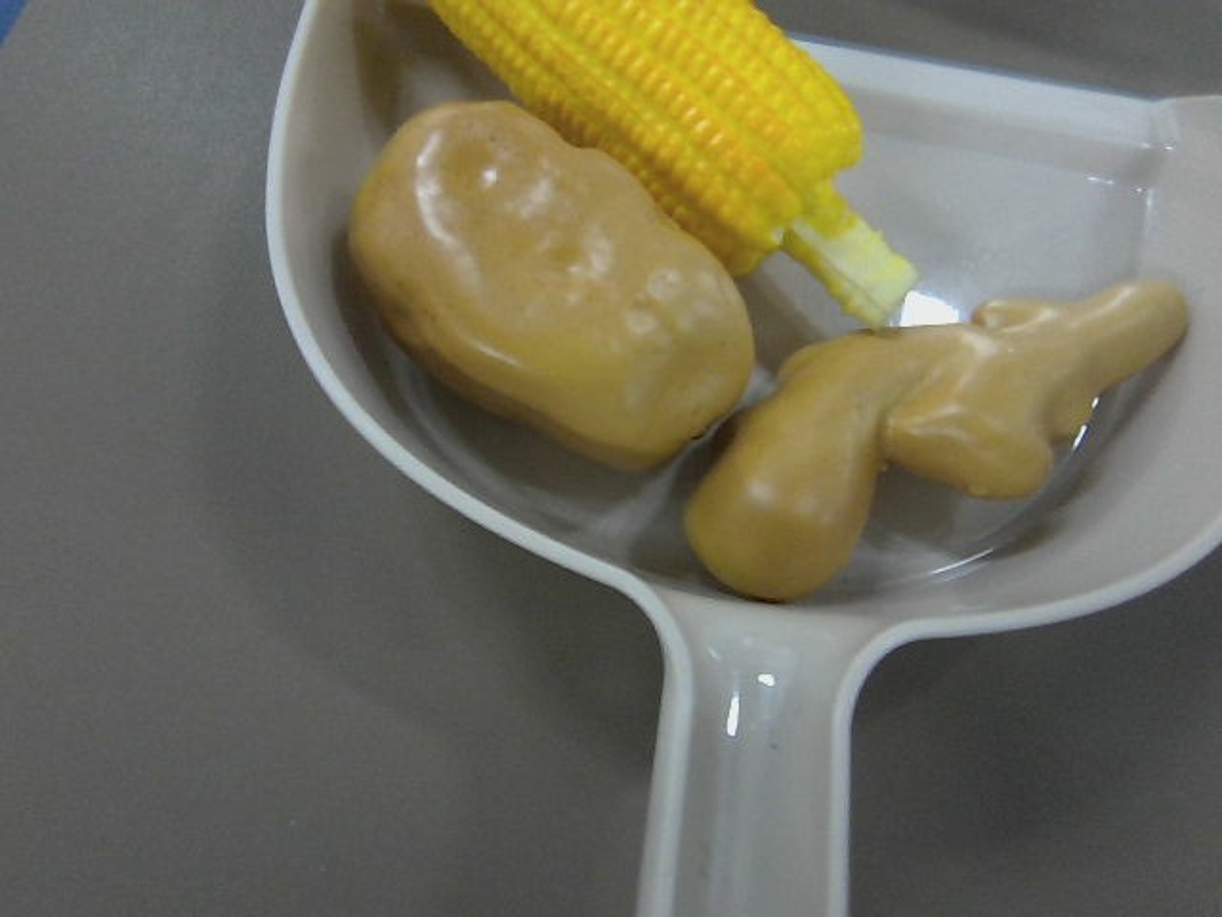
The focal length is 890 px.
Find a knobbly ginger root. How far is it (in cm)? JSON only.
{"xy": [965, 405], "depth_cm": 19.6}
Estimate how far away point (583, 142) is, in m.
0.202
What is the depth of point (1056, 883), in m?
0.207
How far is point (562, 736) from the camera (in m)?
0.207
